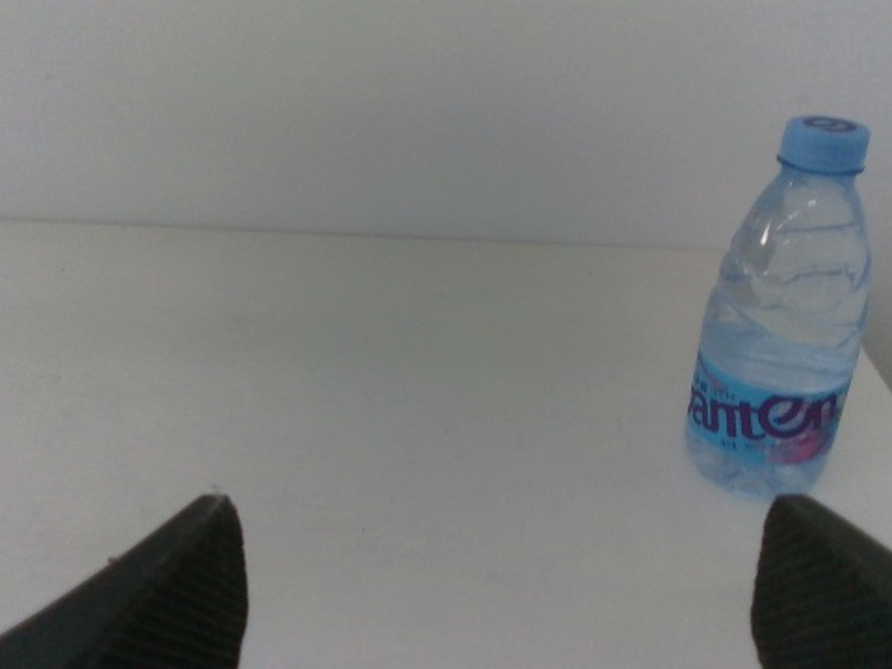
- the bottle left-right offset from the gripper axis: Right 12.9 cm
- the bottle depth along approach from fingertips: 23.1 cm
